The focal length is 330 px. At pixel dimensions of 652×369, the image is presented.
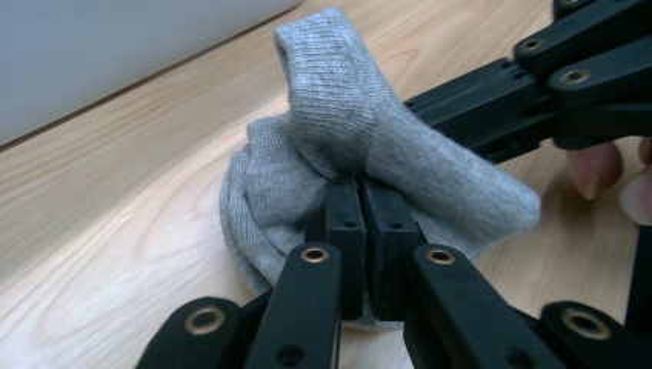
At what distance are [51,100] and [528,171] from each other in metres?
0.19

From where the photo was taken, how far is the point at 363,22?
0.20 metres

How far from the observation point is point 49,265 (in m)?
0.10

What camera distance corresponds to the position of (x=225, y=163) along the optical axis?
12.6 centimetres

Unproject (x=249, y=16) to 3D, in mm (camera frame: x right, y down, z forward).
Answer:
(-38, -85, 167)

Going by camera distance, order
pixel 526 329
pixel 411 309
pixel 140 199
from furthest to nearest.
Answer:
pixel 140 199 > pixel 411 309 > pixel 526 329

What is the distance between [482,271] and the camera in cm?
11.9

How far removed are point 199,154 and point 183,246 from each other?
3.8 centimetres

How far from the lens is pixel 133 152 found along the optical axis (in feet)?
0.40

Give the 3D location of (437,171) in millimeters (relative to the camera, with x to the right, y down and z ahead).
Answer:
(25, -3, 73)

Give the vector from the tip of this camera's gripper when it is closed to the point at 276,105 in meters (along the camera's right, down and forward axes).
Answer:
(-0.032, -0.042, 0.036)

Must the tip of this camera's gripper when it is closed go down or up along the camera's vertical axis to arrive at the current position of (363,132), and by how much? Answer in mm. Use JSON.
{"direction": "up", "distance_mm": 18}

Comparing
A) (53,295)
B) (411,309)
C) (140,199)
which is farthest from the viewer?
(140,199)

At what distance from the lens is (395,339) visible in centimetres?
10.0

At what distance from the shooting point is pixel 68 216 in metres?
0.10

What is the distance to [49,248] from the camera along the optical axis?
9.9 cm

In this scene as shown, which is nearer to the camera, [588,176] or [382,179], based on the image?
[382,179]

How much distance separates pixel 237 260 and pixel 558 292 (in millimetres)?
114

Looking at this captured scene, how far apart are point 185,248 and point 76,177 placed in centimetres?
4.7

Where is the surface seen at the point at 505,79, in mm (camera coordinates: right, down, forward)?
(46, -27, 84)

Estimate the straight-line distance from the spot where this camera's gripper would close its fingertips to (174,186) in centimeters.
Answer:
6.4

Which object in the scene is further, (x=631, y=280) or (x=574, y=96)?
(x=631, y=280)

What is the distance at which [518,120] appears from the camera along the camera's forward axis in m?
0.08

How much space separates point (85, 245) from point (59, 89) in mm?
57

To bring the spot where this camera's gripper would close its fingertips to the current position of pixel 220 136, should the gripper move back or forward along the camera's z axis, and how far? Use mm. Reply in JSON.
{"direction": "forward", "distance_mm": 21}

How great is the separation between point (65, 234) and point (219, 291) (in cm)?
5.1

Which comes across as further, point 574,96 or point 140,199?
point 140,199
